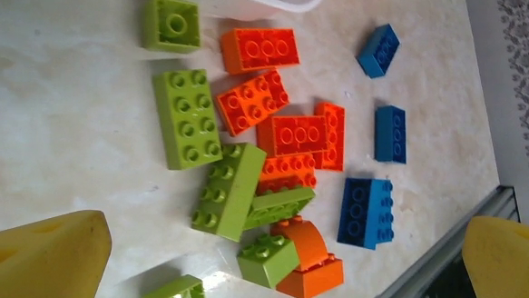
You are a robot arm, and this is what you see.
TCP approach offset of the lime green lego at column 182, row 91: 142 millimeters
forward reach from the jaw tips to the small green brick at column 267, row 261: 103 millimeters
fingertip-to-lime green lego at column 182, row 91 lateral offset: left: 68 millimeters
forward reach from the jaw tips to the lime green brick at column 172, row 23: 169 millimeters
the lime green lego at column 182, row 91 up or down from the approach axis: down
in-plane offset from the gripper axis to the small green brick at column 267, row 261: left: 13 millimeters and down: 135 millimeters
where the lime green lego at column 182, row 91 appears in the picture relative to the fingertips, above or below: above
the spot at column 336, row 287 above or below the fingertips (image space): below
